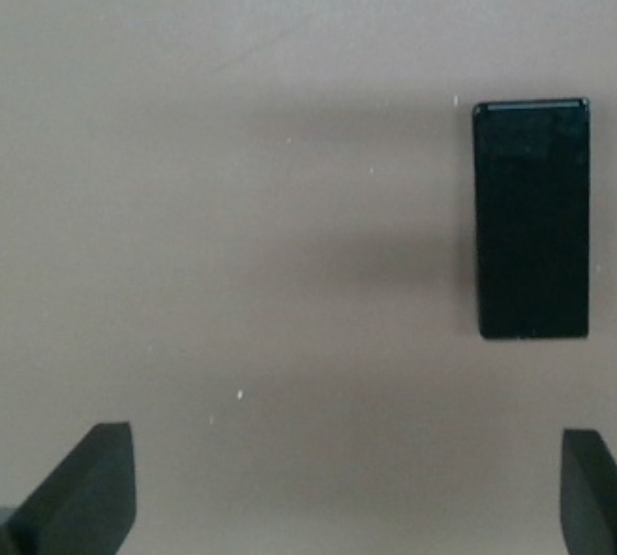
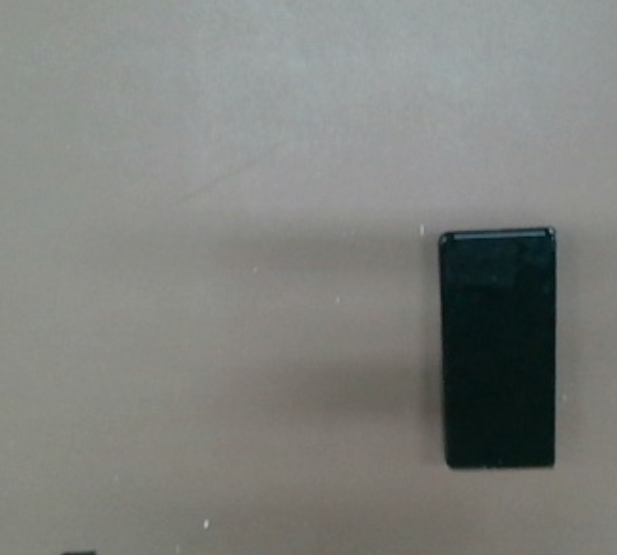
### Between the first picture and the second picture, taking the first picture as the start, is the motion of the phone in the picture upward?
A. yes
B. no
B

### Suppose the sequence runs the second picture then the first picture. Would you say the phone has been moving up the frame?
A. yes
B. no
A

